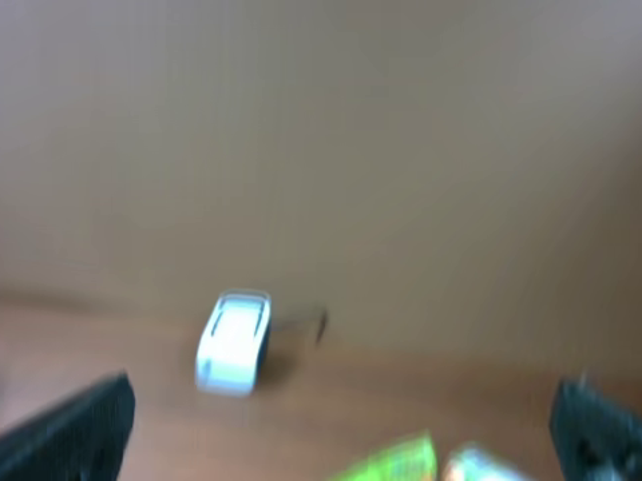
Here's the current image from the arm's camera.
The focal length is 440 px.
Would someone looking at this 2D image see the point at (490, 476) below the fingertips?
yes
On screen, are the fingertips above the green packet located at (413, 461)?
yes
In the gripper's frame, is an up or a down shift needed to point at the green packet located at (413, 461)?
down
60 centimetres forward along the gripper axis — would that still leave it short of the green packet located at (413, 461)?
no
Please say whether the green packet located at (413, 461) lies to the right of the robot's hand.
yes
